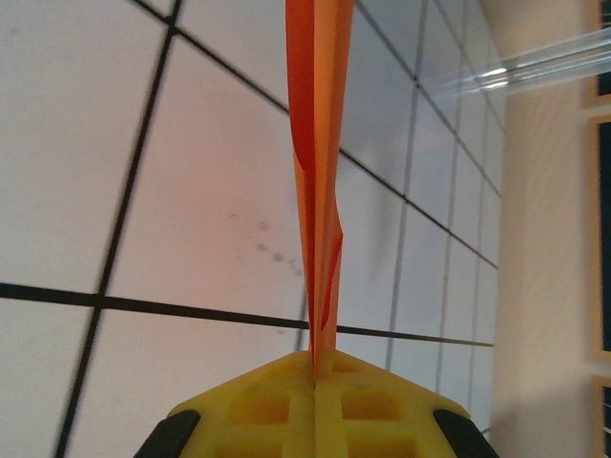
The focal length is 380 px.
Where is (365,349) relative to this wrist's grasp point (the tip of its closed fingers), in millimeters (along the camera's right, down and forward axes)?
(36, 39, 144)

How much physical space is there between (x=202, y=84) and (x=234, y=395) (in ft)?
0.393

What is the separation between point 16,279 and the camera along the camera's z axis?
0.329 feet

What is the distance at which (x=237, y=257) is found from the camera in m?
0.159

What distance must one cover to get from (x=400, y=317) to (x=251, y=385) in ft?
0.722

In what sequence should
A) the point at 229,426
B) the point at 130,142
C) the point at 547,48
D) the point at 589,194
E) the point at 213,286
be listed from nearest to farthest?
the point at 229,426, the point at 130,142, the point at 213,286, the point at 589,194, the point at 547,48

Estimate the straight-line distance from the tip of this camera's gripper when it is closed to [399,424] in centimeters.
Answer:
3.5

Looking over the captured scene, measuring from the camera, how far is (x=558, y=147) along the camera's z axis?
1.766ft

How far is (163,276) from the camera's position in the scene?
0.437 ft

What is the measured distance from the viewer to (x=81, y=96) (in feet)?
0.371

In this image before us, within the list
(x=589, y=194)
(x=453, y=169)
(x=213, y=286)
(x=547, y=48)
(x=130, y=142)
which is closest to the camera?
(x=130, y=142)

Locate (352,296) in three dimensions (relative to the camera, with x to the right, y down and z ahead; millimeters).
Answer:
(29, 38, 227)

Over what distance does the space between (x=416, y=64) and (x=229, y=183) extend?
0.225 metres

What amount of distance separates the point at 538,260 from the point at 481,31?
30.8 cm

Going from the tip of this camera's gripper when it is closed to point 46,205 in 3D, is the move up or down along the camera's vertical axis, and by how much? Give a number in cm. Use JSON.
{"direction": "up", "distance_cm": 4.2}

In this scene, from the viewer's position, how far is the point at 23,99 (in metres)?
0.102

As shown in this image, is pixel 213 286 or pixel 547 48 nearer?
pixel 213 286

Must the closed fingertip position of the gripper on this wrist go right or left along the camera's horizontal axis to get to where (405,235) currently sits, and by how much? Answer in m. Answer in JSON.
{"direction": "right", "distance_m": 0.073}

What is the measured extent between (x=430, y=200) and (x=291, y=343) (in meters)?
0.197

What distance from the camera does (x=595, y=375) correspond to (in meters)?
0.452

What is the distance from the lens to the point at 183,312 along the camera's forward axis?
139 millimetres

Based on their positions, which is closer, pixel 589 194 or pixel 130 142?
pixel 130 142

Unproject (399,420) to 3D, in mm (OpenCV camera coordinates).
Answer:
(16, 33, 65)

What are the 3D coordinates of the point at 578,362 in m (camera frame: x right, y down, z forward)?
(0.339, 0.161, 0.464)

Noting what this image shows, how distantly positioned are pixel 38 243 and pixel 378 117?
0.692ft

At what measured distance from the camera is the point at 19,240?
0.331 ft

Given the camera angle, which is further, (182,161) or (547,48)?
(547,48)
